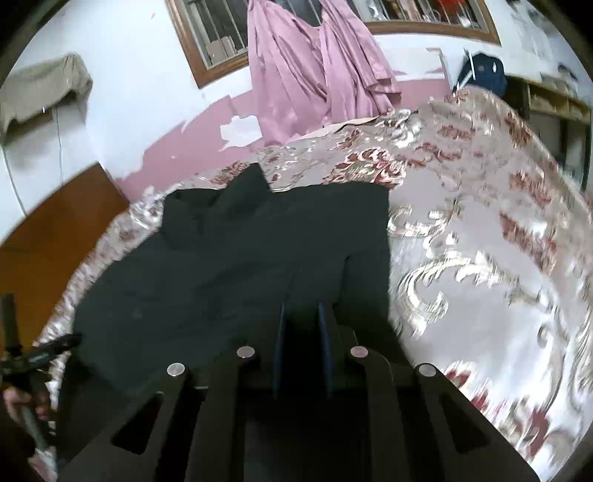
The straight-line distance between the pink curtain located at (x=297, y=71) and point (x=330, y=119) is 29.1 cm.
The camera is separated from point (x=347, y=374) by 6.8 cm.
The pink curtain located at (x=297, y=71) is at a depth of 81.6 cm.
Point (x=358, y=73) appears at a camera distance of 76.3 cm.
Measured from the camera, point (x=436, y=309) is 14.9 cm away.
Point (x=132, y=222) sits 83.2 cm from the camera.
Point (x=420, y=81) appears at a camera distance of 77.4 cm.
Straight-line distance, point (x=358, y=73) to point (x=420, y=81): 33.7 cm.
